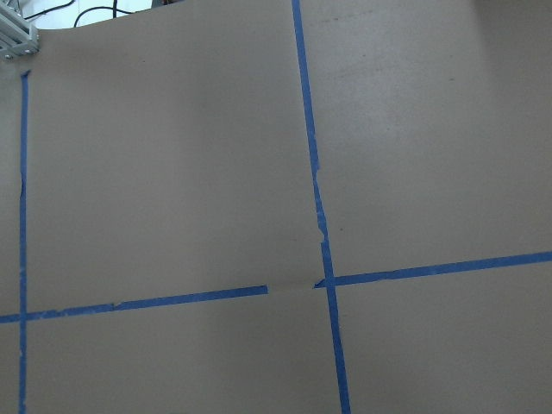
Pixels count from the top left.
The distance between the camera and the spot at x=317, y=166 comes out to forty-eight centimetres.
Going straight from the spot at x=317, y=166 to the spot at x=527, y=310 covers twenty-seven centimetres.
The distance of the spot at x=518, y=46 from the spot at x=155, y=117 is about forty-five centimetres.
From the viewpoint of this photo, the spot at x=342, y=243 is forty-five centimetres away.
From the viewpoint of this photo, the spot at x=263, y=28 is fifty-two centimetres away.
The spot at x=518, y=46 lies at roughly forty-six centimetres from the camera.
